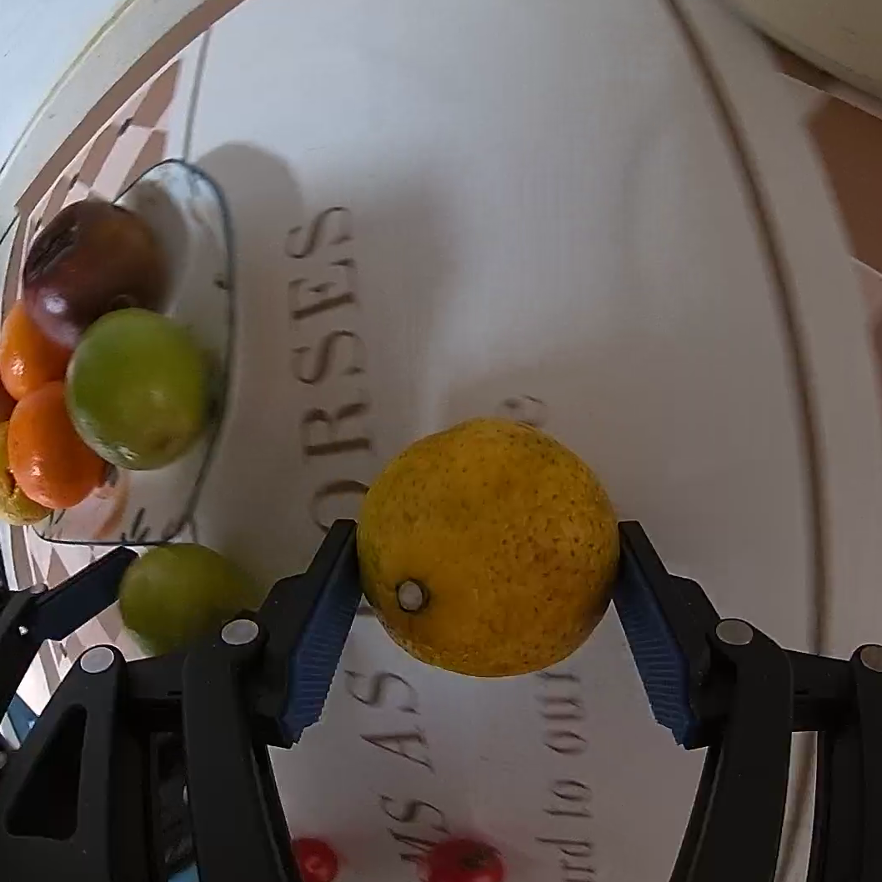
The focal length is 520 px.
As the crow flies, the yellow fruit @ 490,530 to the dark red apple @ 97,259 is 17 cm.
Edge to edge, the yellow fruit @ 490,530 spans 5 cm.
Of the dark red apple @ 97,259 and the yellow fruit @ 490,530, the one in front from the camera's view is the yellow fruit.
